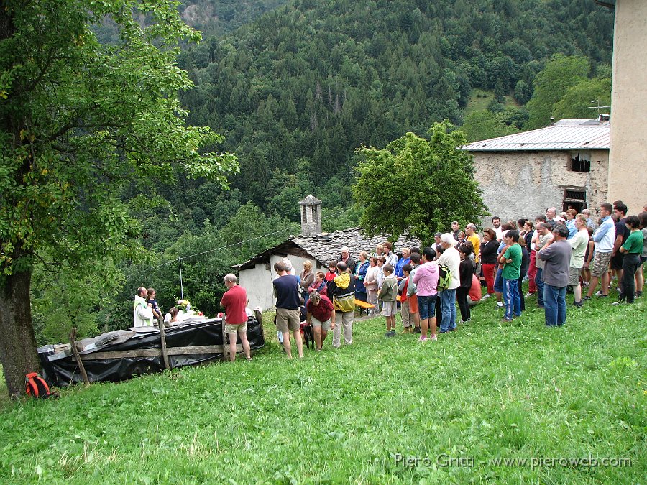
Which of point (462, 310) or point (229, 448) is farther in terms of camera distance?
point (462, 310)

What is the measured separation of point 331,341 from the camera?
1197 cm

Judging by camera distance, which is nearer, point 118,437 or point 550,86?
point 118,437

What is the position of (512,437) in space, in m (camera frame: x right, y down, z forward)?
(1.63, 1.69, 4.67)

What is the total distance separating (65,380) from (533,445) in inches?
335

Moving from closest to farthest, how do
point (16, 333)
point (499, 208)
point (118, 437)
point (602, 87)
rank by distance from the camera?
point (118, 437) < point (16, 333) < point (499, 208) < point (602, 87)

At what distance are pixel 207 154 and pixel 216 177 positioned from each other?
1.80ft

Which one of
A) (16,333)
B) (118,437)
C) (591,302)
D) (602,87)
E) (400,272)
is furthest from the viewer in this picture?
(602,87)

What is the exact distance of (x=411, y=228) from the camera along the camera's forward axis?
69.1 feet

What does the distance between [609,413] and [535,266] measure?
7138mm

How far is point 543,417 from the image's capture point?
4.95 metres

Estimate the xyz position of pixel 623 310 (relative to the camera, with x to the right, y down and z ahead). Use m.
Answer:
(5.22, 1.19, 9.43)

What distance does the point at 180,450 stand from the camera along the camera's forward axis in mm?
5574

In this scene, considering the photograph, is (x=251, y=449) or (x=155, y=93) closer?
(x=251, y=449)

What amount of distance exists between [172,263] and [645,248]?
1607 inches

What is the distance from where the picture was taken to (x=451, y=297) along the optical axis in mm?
10258

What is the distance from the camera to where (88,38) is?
906 centimetres

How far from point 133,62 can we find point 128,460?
659cm

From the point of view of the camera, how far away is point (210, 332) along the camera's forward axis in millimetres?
11039

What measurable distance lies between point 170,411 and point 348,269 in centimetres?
482

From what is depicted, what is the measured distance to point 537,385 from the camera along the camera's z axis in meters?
5.93

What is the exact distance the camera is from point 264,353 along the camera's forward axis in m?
11.6

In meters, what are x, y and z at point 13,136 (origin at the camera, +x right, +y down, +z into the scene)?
(-4.93, -1.68, 8.62)
